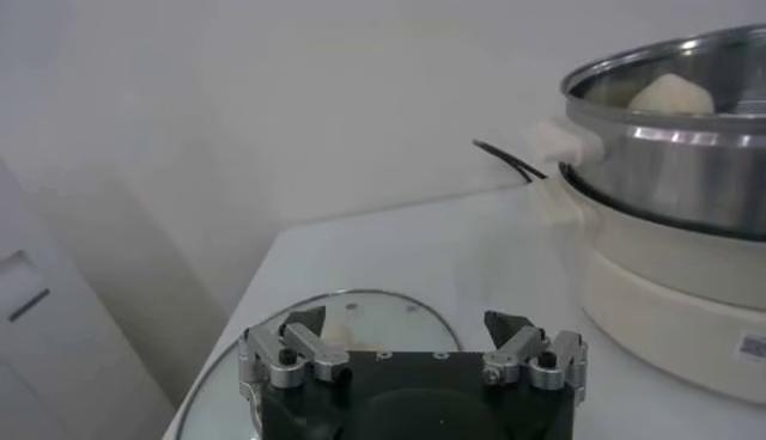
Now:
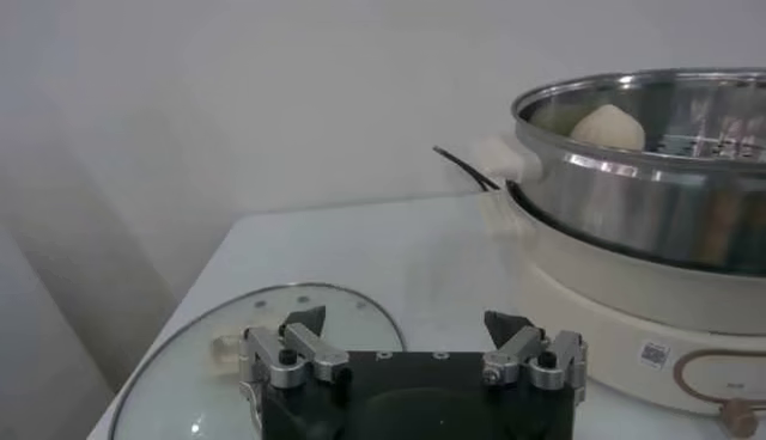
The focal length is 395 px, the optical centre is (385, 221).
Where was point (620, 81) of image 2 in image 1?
[682, 48]
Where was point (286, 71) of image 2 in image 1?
[319, 79]
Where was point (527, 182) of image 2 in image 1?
[586, 164]
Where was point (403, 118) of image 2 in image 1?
[440, 116]
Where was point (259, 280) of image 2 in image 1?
[306, 289]
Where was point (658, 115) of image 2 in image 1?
[730, 80]
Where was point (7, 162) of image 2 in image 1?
[71, 192]
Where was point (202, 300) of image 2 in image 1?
[253, 312]
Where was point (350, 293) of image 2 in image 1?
[400, 298]
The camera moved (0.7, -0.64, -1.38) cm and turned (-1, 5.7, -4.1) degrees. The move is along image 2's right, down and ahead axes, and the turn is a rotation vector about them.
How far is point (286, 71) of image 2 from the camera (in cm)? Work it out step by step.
Same point in image 1: (319, 79)
Lens distortion: small
Without the rotation = (319, 79) rotated by (1, -5.7, 4.1) degrees = (288, 62)
Shift in y = 62 - 71 = -9 px, too small to triangulate
Depth by eye ≈ 62.1 cm
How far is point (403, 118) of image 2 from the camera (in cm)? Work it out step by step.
Same point in image 1: (440, 116)
Lens distortion: small
Without the rotation = (440, 116) rotated by (1, -5.7, 4.1) degrees = (408, 112)
Shift in y = 112 - 118 = -6 px, too small to triangulate
Depth by eye ≈ 66.3 cm
